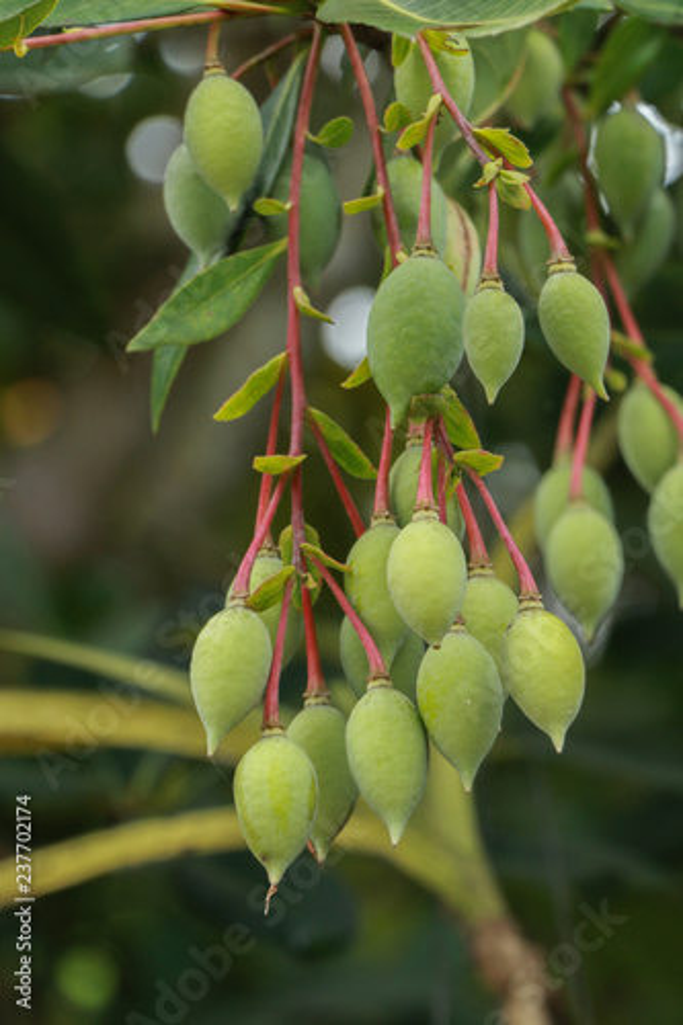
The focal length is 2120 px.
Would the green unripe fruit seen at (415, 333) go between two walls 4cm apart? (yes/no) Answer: Yes
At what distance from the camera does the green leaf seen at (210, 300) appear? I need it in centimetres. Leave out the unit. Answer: 48.2
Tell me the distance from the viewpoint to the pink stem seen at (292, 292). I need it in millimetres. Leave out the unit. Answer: 465
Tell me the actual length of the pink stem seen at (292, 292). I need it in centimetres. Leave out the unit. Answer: 11.4
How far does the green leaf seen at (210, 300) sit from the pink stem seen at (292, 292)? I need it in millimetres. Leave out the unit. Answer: 26
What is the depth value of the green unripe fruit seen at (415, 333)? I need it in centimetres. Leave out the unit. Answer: 40.8
